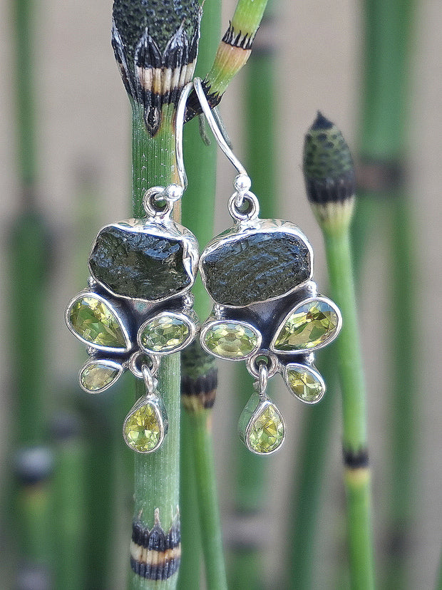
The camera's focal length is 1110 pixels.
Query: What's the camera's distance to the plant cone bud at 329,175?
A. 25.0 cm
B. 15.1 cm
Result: B.
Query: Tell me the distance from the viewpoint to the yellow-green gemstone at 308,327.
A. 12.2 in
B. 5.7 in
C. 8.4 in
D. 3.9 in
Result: B.
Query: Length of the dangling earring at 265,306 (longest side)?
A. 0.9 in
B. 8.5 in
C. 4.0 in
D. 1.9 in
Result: D.
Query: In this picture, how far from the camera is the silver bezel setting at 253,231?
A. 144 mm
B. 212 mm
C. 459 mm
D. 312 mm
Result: A.
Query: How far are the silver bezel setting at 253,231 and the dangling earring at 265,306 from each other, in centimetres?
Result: 1.0 cm
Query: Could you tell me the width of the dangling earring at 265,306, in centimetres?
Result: 1.6 cm
